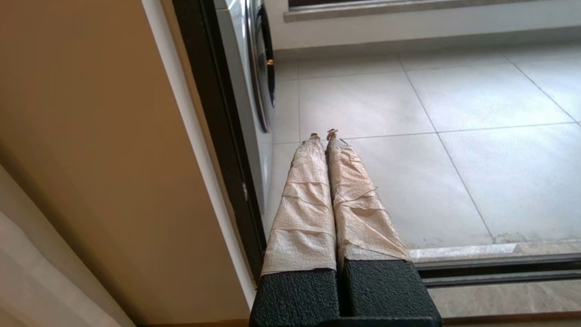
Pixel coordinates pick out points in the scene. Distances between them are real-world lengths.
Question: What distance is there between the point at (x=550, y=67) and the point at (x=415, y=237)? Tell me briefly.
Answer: My estimate is 121.3 centimeters.

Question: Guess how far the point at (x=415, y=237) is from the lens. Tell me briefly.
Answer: 104.4 centimeters, roughly.

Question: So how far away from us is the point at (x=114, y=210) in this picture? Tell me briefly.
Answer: The point at (x=114, y=210) sits about 53.7 centimeters away.

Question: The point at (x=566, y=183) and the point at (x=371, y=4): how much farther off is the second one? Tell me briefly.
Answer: The point at (x=371, y=4) sits 60.8 centimeters further back.

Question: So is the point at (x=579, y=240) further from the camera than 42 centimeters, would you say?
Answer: yes

